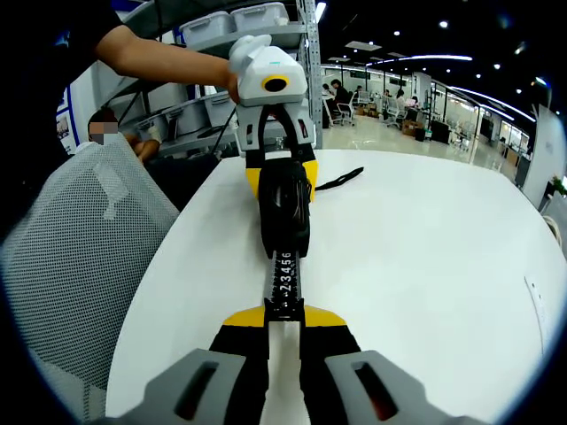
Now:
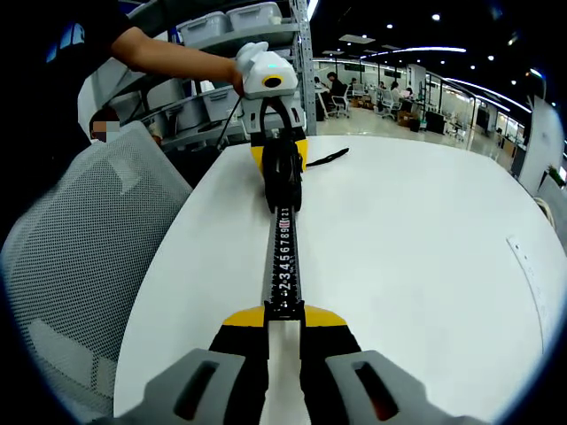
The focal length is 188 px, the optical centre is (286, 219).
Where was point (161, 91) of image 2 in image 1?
[163, 93]
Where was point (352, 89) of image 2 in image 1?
[357, 97]
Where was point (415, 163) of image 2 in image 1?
[433, 186]
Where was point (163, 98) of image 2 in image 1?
[165, 100]
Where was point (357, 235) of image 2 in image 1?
[373, 292]
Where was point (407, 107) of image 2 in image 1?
[413, 116]
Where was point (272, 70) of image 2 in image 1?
[275, 69]
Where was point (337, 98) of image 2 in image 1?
[342, 106]
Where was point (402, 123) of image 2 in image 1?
[407, 132]
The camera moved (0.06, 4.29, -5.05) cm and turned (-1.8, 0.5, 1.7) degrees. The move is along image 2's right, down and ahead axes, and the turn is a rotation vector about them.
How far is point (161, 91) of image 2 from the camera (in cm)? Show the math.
Same point in image 1: (163, 93)
Lens distortion: too large to triangulate
Depth ≈ 137.6 cm
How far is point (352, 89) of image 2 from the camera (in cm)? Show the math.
Same point in image 1: (357, 97)
Lens distortion: too large to triangulate
Depth ≈ 445.0 cm
